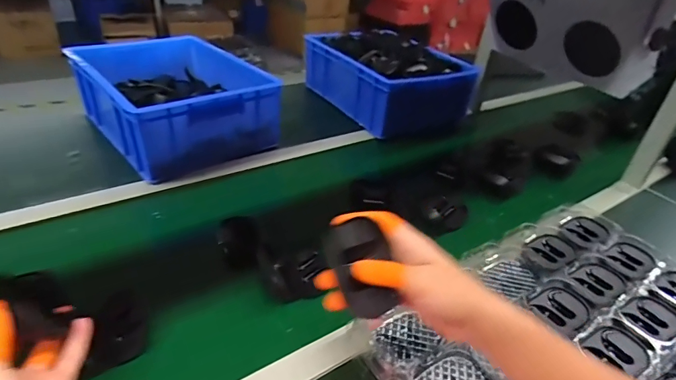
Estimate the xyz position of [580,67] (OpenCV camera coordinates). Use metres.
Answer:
(0.490, -0.247, 0.836)

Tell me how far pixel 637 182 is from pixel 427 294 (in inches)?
31.70

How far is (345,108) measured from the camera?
3.475 ft

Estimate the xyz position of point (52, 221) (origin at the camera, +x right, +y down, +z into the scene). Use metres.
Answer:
(-0.468, 0.051, 0.678)

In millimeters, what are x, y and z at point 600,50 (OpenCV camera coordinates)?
(477, -253, 753)

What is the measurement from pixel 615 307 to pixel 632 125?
72.7 centimetres

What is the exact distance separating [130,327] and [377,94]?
26.32 inches

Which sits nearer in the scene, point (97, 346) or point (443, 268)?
point (443, 268)

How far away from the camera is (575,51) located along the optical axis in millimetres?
817

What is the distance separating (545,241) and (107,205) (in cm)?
74.0

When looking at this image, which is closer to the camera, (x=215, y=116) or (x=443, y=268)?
(x=443, y=268)

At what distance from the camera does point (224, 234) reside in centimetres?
63.2

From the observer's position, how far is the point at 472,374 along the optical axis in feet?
1.493

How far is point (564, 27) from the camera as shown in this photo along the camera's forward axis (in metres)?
0.805

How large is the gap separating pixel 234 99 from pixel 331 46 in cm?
45.1

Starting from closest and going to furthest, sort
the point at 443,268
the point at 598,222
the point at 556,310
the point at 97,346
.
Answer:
1. the point at 443,268
2. the point at 97,346
3. the point at 556,310
4. the point at 598,222

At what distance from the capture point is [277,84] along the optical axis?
0.819 m

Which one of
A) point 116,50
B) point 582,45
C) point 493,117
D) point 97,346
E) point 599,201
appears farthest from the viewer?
point 493,117

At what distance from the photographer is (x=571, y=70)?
0.881 m

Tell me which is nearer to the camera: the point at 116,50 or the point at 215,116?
the point at 215,116

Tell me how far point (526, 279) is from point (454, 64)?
63.1 cm

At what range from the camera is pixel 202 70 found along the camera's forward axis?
1033mm

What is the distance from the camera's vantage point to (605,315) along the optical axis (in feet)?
1.746
